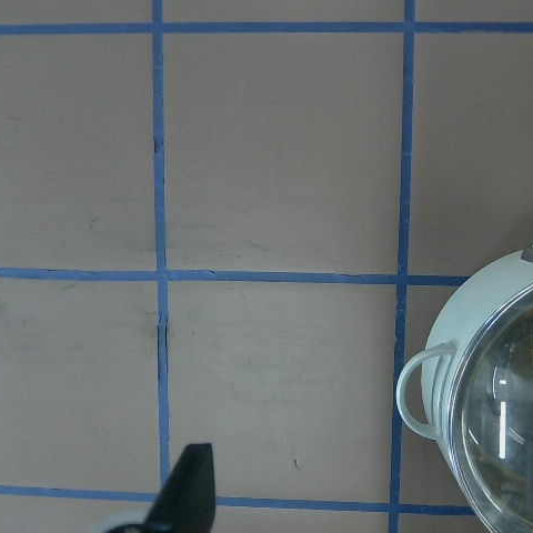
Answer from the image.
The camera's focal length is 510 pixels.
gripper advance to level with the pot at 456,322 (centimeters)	24.9
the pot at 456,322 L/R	right
